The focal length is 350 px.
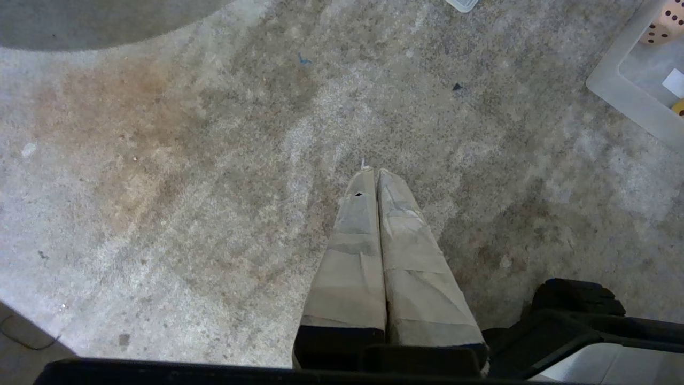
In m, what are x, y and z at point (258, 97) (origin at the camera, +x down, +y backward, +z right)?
(-0.161, -0.546, -0.135)

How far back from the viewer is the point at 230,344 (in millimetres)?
577

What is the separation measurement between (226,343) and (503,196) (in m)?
0.517

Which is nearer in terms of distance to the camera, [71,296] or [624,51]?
[624,51]

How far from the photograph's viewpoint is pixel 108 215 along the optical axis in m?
0.562

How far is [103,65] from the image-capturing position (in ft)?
1.786

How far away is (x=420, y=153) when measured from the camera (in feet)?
1.809

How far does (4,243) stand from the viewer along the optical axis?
566 mm

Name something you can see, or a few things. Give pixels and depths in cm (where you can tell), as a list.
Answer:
- beige die (662, 26): 48.8 cm
- clear box (614, 91)

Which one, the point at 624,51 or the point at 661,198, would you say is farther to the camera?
the point at 661,198

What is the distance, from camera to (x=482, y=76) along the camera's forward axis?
541 millimetres

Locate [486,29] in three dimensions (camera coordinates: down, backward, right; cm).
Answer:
(-26.6, -53.6, 22.4)

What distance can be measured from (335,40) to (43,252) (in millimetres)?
592

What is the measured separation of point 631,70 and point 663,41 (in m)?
0.048

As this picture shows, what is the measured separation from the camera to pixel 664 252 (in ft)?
1.836

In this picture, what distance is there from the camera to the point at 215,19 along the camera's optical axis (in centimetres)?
53.8

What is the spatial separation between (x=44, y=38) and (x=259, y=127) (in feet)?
1.212
